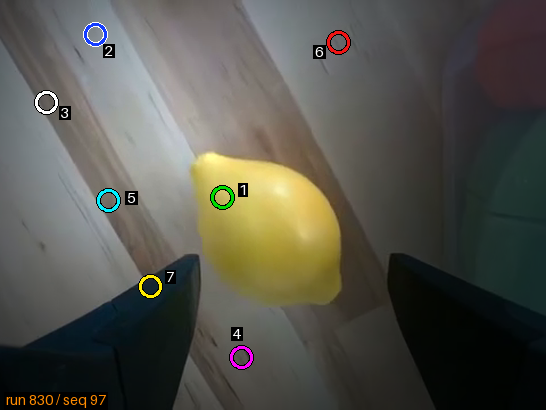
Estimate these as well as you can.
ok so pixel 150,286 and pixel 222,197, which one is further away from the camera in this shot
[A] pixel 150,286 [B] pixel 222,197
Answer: [B] pixel 222,197
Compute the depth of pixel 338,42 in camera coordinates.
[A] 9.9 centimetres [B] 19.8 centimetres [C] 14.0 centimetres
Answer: [C] 14.0 centimetres
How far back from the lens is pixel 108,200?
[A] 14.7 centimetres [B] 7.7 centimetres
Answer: [A] 14.7 centimetres
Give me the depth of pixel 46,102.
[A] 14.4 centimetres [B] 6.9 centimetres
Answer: [A] 14.4 centimetres
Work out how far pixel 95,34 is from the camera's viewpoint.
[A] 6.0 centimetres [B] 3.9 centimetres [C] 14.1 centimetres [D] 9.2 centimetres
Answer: [C] 14.1 centimetres
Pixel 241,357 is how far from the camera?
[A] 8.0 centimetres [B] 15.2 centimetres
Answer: [B] 15.2 centimetres
